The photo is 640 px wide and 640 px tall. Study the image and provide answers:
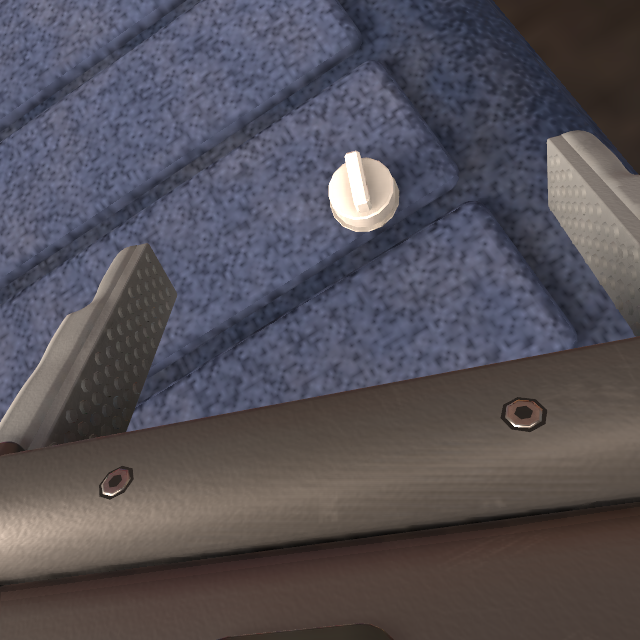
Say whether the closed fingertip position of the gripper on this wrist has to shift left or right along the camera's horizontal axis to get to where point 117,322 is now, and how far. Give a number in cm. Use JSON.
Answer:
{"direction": "left", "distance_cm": 5.6}

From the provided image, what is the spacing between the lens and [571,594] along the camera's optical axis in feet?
0.14

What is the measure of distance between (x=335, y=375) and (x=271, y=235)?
91 millimetres

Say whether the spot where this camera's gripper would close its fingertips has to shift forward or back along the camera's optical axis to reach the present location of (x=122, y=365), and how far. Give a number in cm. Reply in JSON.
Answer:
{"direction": "back", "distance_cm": 2.3}

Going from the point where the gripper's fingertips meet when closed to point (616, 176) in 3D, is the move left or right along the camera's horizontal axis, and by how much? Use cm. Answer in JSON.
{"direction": "right", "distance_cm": 5.5}

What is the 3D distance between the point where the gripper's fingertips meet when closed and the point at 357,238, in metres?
0.15

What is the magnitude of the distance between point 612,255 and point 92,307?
0.385 ft

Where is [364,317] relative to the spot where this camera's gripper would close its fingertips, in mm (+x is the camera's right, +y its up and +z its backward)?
(18, -26, -140)

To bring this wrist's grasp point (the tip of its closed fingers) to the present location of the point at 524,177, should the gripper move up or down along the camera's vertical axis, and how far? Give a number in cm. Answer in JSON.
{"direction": "up", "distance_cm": 5.2}

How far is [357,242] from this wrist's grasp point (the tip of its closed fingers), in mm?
156

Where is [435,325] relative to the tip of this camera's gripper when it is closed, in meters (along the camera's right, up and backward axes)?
(0.055, -0.030, -0.131)

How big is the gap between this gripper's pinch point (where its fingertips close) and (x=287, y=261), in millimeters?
158

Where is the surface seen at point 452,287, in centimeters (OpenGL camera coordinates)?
(7.0, 1.7, -28.2)

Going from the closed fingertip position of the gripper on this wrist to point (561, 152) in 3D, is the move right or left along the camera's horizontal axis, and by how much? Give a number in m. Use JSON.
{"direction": "right", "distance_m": 0.051}

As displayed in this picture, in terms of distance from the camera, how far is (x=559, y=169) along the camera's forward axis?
128 mm

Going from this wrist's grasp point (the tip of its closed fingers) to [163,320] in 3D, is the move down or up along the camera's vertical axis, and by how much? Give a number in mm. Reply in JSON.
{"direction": "down", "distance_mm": 27}

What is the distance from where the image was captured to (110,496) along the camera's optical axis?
0.217 ft

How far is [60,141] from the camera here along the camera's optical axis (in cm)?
35.8

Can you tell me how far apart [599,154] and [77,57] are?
0.37 metres

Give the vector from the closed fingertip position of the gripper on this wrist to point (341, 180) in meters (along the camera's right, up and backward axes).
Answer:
(0.006, 0.049, -0.140)
